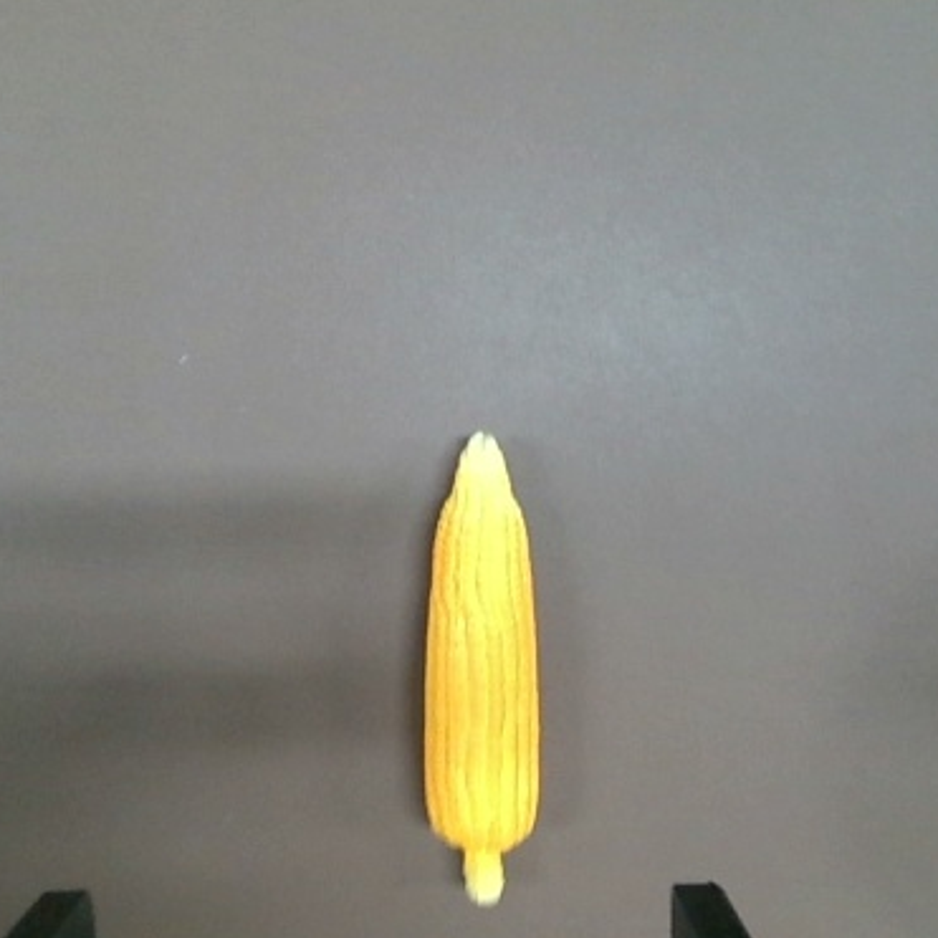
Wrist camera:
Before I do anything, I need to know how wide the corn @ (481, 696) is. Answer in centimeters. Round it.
I'd say 5 centimeters.

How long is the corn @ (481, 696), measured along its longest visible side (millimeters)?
208 millimeters or so.

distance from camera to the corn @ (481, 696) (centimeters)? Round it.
That's 41 centimeters.

